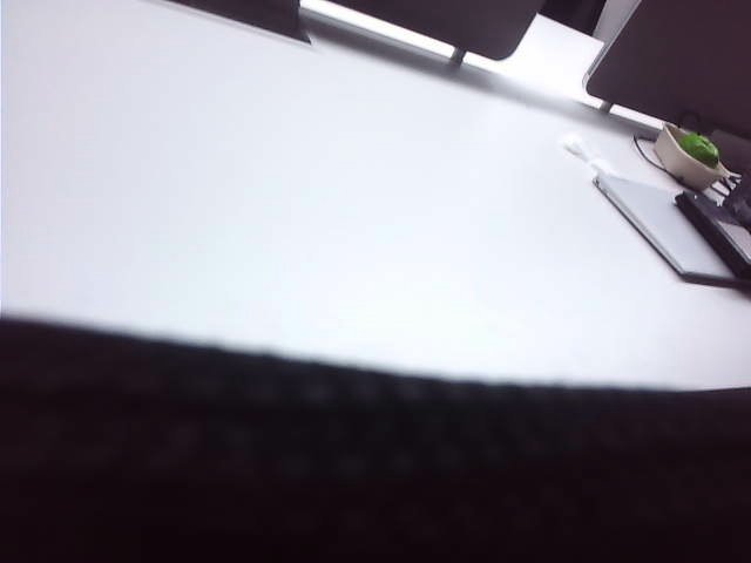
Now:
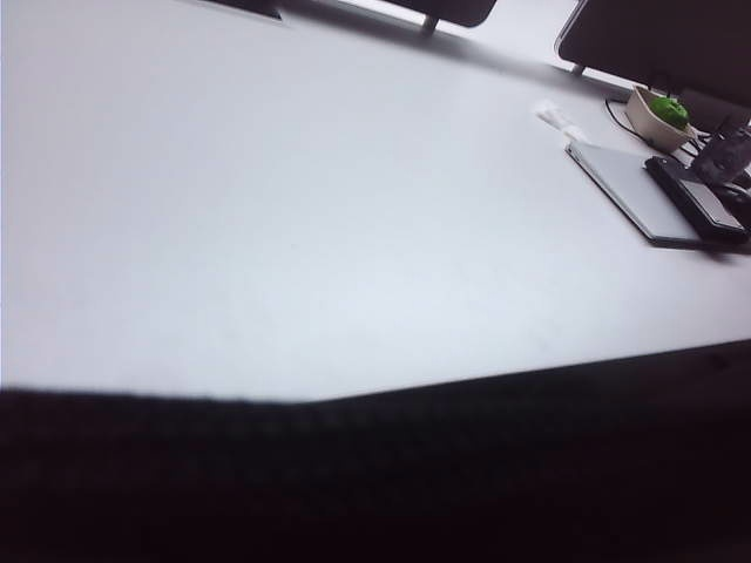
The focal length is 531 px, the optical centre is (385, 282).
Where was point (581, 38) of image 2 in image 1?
[609, 75]
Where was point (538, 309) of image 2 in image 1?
[563, 338]
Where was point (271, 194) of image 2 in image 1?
[288, 206]
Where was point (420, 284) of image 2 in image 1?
[439, 305]
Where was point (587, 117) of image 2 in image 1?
[615, 152]
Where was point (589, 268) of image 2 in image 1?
[618, 300]
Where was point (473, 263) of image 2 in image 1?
[495, 287]
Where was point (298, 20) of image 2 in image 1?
[325, 44]
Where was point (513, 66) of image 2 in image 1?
[540, 100]
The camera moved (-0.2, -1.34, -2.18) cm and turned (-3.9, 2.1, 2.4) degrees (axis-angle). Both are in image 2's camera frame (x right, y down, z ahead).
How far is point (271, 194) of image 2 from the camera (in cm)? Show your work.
Match in image 1: (288, 206)
Lens distortion: small
With the camera's turn undone = (288, 206) rotated by (3.9, -2.1, -2.4) degrees = (263, 173)
Disparity in y = 173 - 194 = -21 px
Pixels from centre = 173 - 282 = -109 px
Depth = (focal length * move down - pixels from centre * move ahead) / disparity = (531 * (-1.34) - (-109) * (-2.18)) / (-21) = (-711.54 - 237.62) / (-21) = -949.16 / (-21) = 45.2 cm
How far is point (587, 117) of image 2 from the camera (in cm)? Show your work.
Match in image 1: (615, 152)
Lens distortion: small
With the camera's turn undone = (615, 152) rotated by (3.9, -2.1, -2.4) degrees = (590, 106)
Disparity in y = 106 - 117 = -11 px
Pixels from centre = 106 - 282 = -176 px
Depth = (focal length * move down - pixels from centre * move ahead) / disparity = (531 * (-1.34) - (-176) * (-2.18)) / (-11) = (-711.54 - 383.68) / (-11) = -1095.22 / (-11) = 99.6 cm
